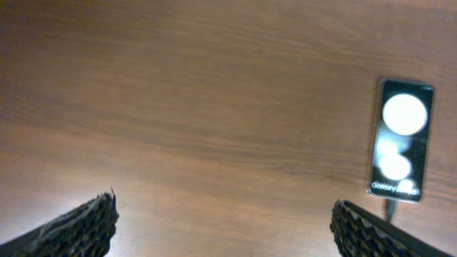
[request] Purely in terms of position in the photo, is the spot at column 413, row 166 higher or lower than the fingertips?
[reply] higher
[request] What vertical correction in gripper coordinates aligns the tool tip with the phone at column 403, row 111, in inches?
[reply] 1.9 in down
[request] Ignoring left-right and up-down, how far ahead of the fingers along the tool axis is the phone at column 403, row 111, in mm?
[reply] 234 mm
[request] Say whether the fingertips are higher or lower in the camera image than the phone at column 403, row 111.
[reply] lower
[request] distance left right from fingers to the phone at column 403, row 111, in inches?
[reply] 9.8 in right
